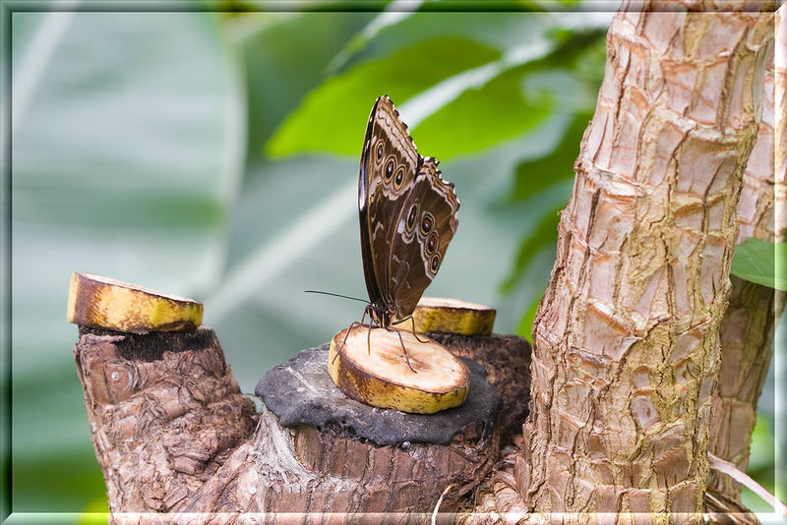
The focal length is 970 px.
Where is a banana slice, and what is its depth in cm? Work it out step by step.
Pixel: (393, 372)
Endpoints: (329, 354), (468, 387)
Span in the image = sqrt((468 - 329)^2 + (387 - 354)^2) = 143 px
Physical span ≈ 4.3 cm
Depth = focal length * physical span / span in the image = 970 * 4.3 / 143 = 29.2 cm
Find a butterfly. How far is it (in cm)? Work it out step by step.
Pixel: (399, 217)
Endpoints: (386, 95), (403, 320)
Span in the image = sqrt((403 - 386)^2 + (320 - 95)^2) = 226 px
Physical span ≈ 7.1 cm
Depth = focal length * physical span / span in the image = 970 * 7.1 / 226 = 30.5 cm
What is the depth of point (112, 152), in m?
0.412
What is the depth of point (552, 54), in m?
0.410
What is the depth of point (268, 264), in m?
0.434
